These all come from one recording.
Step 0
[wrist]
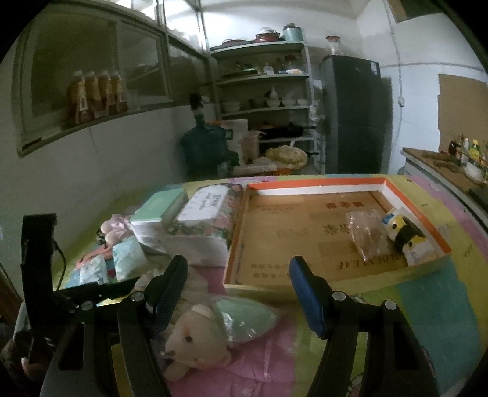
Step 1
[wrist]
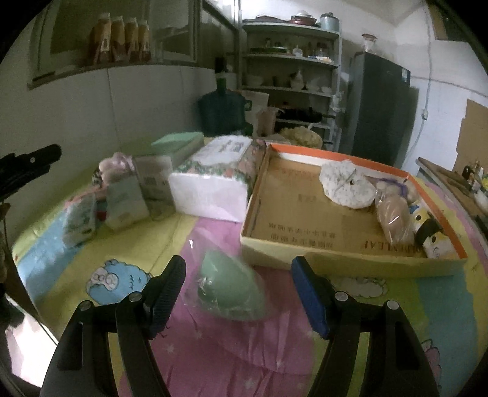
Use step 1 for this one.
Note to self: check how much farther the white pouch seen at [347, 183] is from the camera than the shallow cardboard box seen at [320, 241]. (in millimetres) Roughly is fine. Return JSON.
{"result_mm": 50}

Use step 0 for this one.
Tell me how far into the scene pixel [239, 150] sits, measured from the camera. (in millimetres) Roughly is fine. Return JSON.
{"result_mm": 1353}

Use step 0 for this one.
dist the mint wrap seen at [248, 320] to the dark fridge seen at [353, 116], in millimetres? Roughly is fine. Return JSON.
{"result_mm": 1967}

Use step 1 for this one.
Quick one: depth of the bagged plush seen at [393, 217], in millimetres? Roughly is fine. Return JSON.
{"result_mm": 156}

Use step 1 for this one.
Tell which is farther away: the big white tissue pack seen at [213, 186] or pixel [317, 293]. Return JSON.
{"result": "big white tissue pack seen at [213, 186]"}

